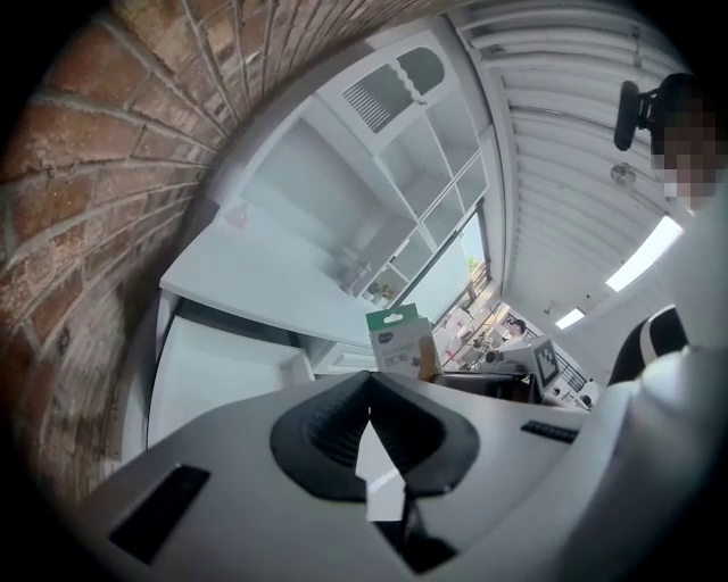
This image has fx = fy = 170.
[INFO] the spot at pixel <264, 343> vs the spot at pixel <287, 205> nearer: the spot at pixel <264, 343>
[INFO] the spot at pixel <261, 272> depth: 42.4 centimetres
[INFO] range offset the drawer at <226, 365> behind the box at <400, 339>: 15.1 centimetres
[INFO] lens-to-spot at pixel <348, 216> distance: 94.0 centimetres
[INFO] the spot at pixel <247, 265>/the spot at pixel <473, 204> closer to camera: the spot at pixel <247, 265>
